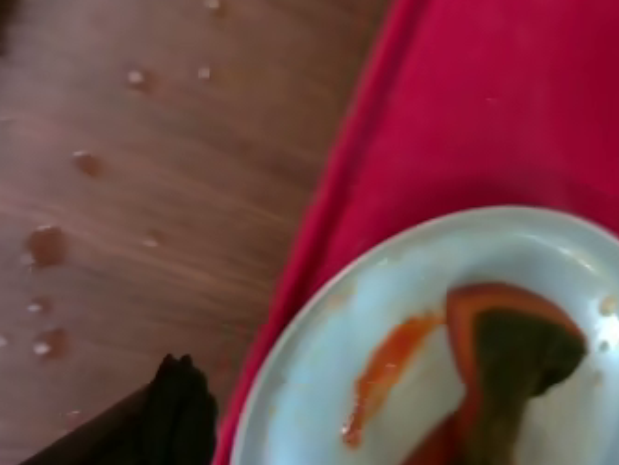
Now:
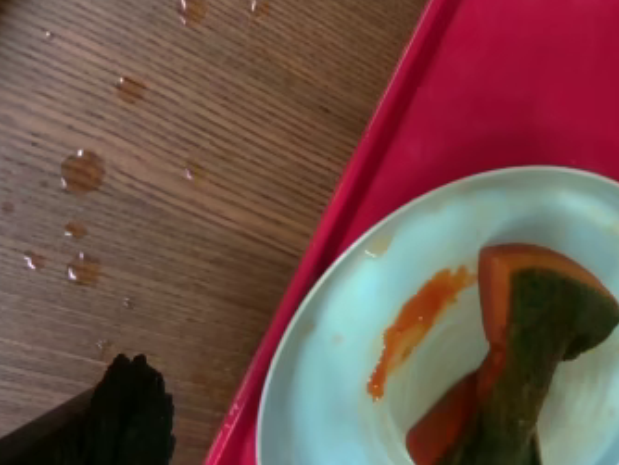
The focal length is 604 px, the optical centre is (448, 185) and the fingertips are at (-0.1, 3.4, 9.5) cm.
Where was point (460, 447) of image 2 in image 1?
out of view
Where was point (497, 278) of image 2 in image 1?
[463, 320]
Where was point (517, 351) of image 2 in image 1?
[485, 392]
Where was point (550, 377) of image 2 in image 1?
[520, 415]
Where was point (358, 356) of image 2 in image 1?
[331, 408]
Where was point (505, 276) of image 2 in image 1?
[469, 318]
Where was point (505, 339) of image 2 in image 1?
[476, 380]
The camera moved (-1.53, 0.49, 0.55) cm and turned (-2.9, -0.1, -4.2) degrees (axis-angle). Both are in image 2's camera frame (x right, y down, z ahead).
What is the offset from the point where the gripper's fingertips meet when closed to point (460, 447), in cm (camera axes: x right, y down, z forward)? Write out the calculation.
In image 1: out of view, so can't triangulate
Depth ≈ 21.7 cm
Right of the camera = (x - centre x) × depth / focal length = (460 - 448) × 21.7 / 604 = 0.4 cm
Down from the camera = (y - centre y) × depth / focal length = (447 - 185) × 21.7 / 604 = 9.4 cm
From the fingertips = (right, down, depth) - fingertips = (0.4, 9.4, 21.7) - (-0.1, 3.4, 9.5) = (0.5, 6.0, 12.2) cm
Would the fingertips close on that exact spot? no
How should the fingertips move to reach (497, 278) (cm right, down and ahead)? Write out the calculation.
In image 1: (463, 320)
Lens distortion: small
Without the rotation = (463, 320) rotated by (2.9, 0.1, 4.2) degrees = (455, 289)
Shift in x = 455 - 497 = -42 px
Pixels from centre = 455 - 448 = 7 px
Depth = (focal length × move right - pixels from centre × move ahead) / shift = (604 × (-1.53) - 7 × 0.55) / (-42) = (-924.12 - 3.85) / (-42) = -927.97 / (-42) = 22.1 cm
Right of the camera = (x - centre x) × depth / focal length = (497 - 448) × 22.1 / 604 = 1.8 cm
Down from the camera = (y - centre y) × depth / focal length = (278 - 185) × 22.1 / 604 = 3.4 cm
From the fingertips = (right, down, depth) - fingertips = (1.8, 3.4, 22.1) - (-0.1, 3.4, 9.5) = (1.9, 0.0, 12.6) cm
Would the fingertips close on that exact spot? no
